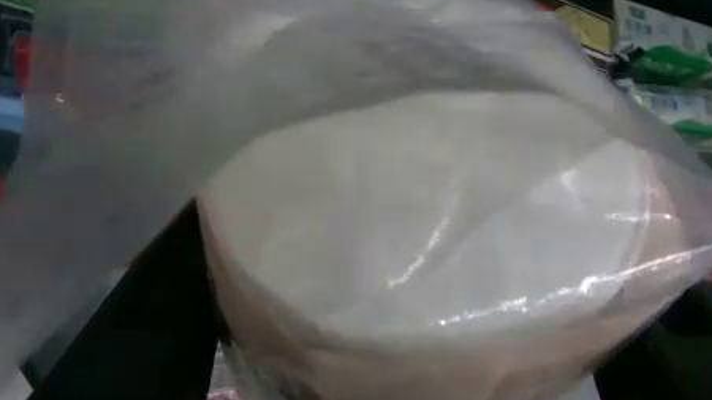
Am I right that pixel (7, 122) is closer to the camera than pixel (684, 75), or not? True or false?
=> False.
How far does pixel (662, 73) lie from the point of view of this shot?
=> Roughly 425 mm.
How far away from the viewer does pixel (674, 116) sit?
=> Roughly 389 mm.
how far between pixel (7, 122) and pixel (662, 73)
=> Roughly 692 mm.
